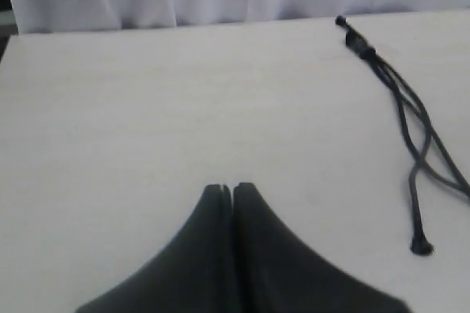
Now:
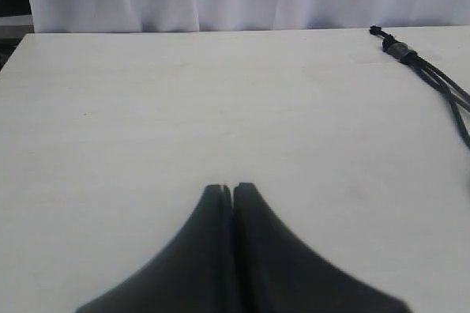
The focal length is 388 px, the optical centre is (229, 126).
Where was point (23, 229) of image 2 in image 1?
[38, 241]
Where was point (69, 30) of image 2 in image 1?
[50, 30]
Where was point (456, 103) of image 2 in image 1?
[403, 102]
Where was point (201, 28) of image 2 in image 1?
[177, 23]
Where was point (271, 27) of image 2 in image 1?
[244, 19]
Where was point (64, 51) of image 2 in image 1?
[49, 53]
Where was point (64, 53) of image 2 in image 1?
[49, 55]
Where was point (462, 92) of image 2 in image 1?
[410, 89]
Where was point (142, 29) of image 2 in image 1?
[122, 26]
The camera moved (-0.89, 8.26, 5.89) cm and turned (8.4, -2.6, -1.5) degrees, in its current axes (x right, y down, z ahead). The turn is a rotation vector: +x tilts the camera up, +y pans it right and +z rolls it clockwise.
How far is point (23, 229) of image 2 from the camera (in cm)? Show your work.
Same point in image 1: (38, 241)
Lens distortion: small
With the camera's turn undone = (38, 241) rotated by (-8.4, 2.6, 1.5) degrees = (46, 298)
Parallax in y = 298 - 229 = 69 px
Pixels from centre = 298 - 126 = 172 px
Depth = (focal length * move down - pixels from centre * move ahead) / parallax = (388 * 8.26 - 172 * 5.89) / 69 = (3204.88 - 1013.08) / 69 = 2191.8 / 69 = 31.8 cm
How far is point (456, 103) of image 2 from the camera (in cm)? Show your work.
Same point in image 1: (403, 102)
Lens distortion: small
With the camera's turn undone = (403, 102) rotated by (-8.4, 2.6, 1.5) degrees = (425, 164)
Parallax in y = 164 - 103 = 61 px
Pixels from centre = 164 - 126 = 38 px
Depth = (focal length * move down - pixels from centre * move ahead) / parallax = (388 * 8.26 - 38 * 5.89) / 61 = (3204.88 - 223.82) / 61 = 2981.06 / 61 = 48.9 cm
